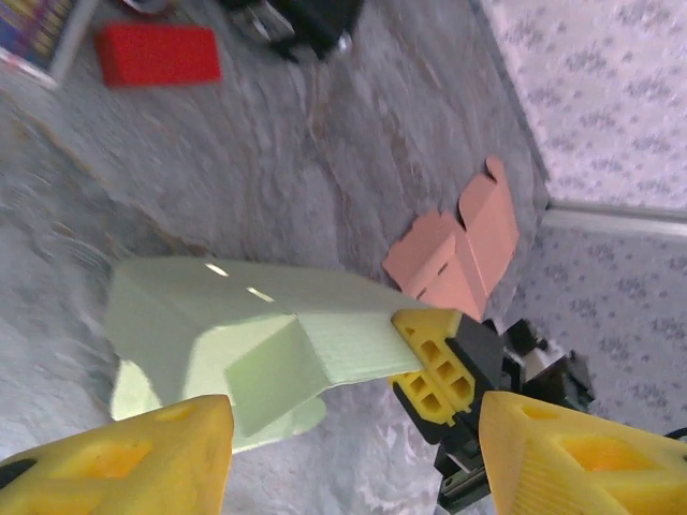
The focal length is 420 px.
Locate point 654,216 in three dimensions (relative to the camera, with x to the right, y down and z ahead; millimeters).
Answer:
(554, -76, 756)

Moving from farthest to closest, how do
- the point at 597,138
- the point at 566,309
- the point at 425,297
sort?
the point at 566,309 > the point at 597,138 > the point at 425,297

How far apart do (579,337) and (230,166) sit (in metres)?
0.709

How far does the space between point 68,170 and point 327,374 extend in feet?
0.620

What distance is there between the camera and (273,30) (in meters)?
0.270

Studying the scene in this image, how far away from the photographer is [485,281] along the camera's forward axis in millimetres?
631

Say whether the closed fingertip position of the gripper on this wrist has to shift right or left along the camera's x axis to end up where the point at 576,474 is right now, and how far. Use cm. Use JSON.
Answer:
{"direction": "right", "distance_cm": 3.0}

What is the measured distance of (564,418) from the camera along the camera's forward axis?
7.5cm

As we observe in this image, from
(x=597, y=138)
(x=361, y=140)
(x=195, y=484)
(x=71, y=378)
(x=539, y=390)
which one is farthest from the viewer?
(x=597, y=138)

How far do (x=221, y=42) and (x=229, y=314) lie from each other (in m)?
0.206

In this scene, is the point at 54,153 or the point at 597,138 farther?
the point at 597,138

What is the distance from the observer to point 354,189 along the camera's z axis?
409mm

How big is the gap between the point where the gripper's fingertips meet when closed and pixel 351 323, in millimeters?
123

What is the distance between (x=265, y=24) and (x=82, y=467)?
27.0cm

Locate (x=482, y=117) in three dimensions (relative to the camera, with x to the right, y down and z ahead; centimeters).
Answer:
(18.0, -18.9, 56.4)

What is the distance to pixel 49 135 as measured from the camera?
0.227 m

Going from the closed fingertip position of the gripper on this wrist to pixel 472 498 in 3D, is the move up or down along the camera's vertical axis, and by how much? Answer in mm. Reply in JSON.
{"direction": "down", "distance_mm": 94}

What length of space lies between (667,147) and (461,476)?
2.051ft

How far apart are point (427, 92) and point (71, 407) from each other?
0.432m

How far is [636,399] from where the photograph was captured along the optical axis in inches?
26.52

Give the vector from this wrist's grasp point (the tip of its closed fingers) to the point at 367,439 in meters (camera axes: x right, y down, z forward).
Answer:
(0.021, 0.184, 0.413)

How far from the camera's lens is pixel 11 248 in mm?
223

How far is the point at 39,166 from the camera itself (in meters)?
0.226

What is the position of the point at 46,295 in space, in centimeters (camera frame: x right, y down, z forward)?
(-17.3, 2.1, 23.9)

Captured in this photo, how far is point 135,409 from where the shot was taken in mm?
276

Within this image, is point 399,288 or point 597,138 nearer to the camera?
point 399,288

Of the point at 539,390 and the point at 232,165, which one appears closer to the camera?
the point at 539,390
